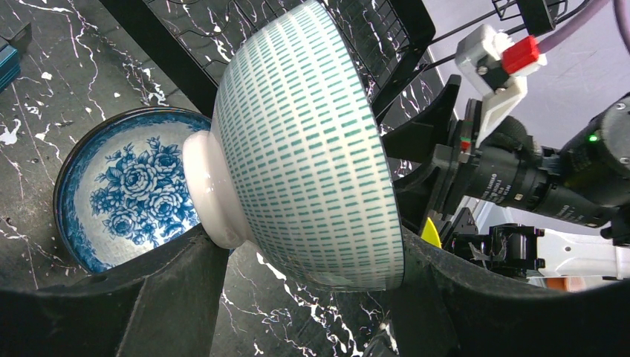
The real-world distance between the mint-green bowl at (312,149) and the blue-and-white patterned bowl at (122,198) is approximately 0.199 metres.
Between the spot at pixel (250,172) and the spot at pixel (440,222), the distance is 0.565 metres.
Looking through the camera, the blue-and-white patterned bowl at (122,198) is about 0.227 metres away.
